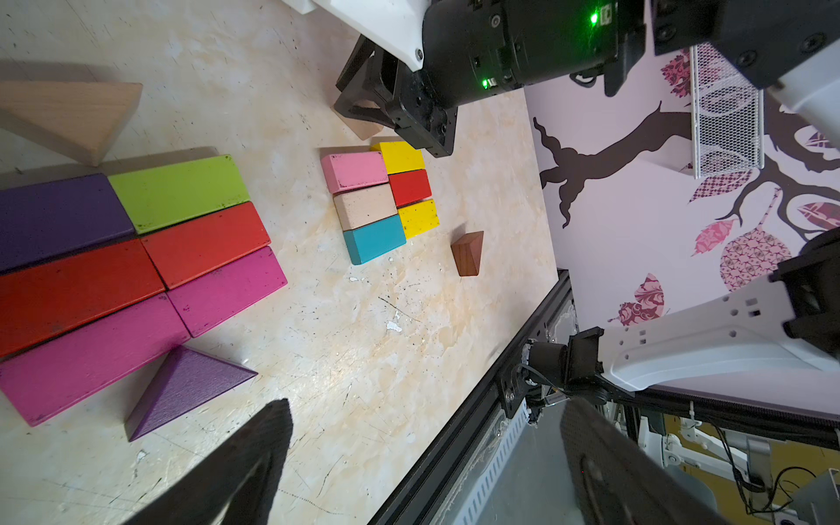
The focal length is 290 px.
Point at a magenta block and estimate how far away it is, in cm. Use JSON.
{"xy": [223, 292], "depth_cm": 17.9}
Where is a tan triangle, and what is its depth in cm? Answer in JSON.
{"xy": [97, 103], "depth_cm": 13.5}
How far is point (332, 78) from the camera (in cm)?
27.0
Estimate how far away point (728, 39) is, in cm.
11.9
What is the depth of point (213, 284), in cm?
17.5
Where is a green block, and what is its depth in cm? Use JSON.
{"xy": [164, 195], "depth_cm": 16.2}
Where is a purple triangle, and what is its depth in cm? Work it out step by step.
Position in the image: (197, 376)
Endpoints: (166, 357), (193, 408)
Size in the image = √((193 - 166)² + (408 - 357)²) = 58 px
True size ≈ 3.1 cm
Depth = focal length × true size / size in the image = 290 × 3.1 / 58 = 15.5 cm
